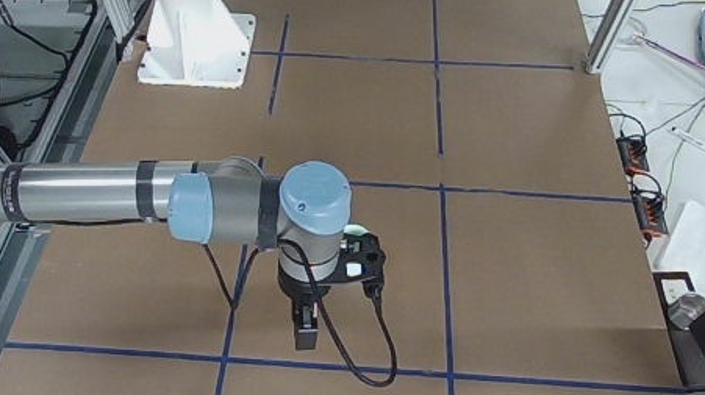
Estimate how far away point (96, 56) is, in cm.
264.4
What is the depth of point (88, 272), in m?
1.121
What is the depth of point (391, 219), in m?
1.194
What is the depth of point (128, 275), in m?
1.122
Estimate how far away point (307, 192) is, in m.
0.599
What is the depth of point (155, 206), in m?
0.731
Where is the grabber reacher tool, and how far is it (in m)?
(677, 55), 1.636 m
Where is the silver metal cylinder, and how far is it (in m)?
(687, 308), 1.098 m
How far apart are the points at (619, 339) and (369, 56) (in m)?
0.867
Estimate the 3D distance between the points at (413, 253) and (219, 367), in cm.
42.8
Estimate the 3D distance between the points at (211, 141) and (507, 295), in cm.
71.8
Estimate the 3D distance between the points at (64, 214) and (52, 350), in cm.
42.7
